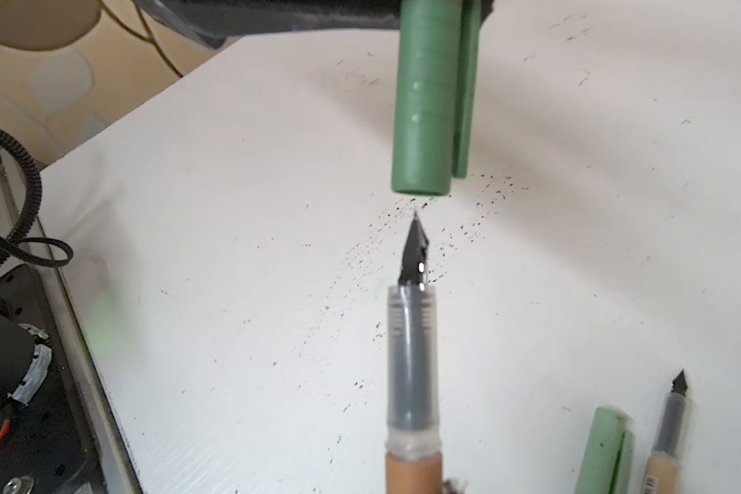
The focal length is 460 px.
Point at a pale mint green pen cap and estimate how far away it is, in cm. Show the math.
Location: (604, 468)
Opposite edges: (578, 474), (626, 485)
Size in the image = √((626 − 578)² + (485 − 474)²) = 49 px
True size ≈ 2.1 cm
Depth = focal length × true size / size in the image = 460 × 2.1 / 49 = 19.7 cm
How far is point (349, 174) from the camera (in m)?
0.359
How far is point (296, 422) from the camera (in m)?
0.257
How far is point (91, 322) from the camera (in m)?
0.334
